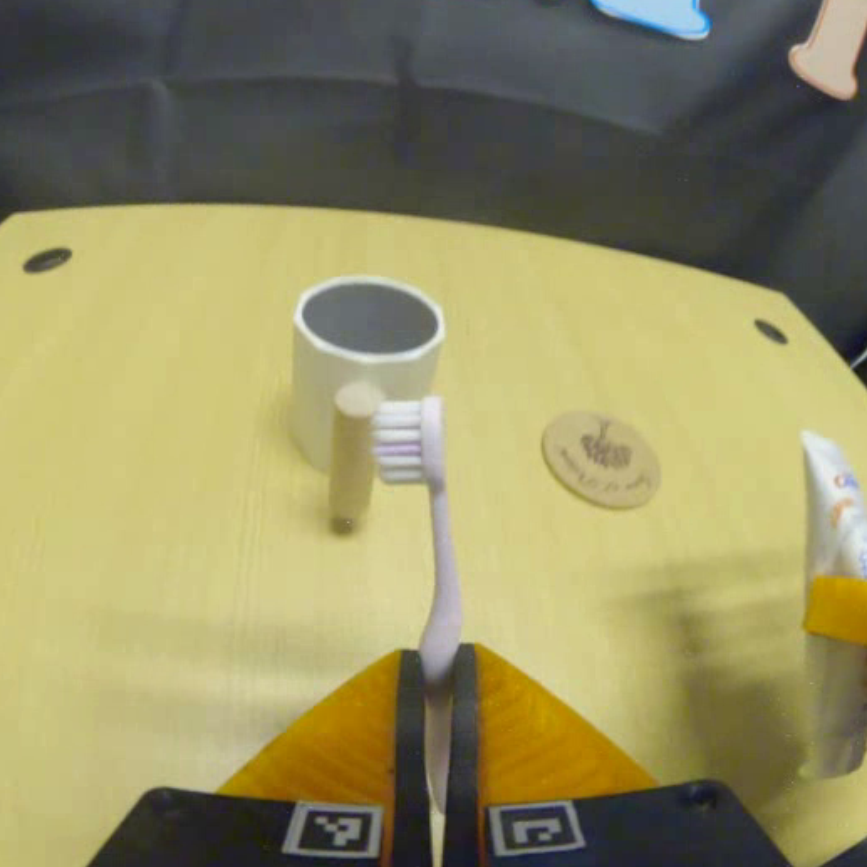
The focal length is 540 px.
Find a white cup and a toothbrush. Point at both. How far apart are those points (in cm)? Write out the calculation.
White cup: at (364, 317), depth ~ 35.8 cm
Toothbrush: at (401, 455), depth ~ 14.4 cm
Offset in the image plane ~ 10.7 cm
Depth offset = 35.8 - 14.4 = 21.4 cm
Straight-line distance = sqrt(offset in the image plane**2 + depth offset**2) = sqrt(10.7**2 + 21.4**2) = 23.9 cm
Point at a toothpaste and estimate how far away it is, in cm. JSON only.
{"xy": [842, 539], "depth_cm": 19.2}
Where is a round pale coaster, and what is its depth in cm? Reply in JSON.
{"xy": [596, 451], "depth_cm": 41.3}
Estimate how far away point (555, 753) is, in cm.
9.0
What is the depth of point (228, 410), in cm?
38.2
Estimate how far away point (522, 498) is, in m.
0.371
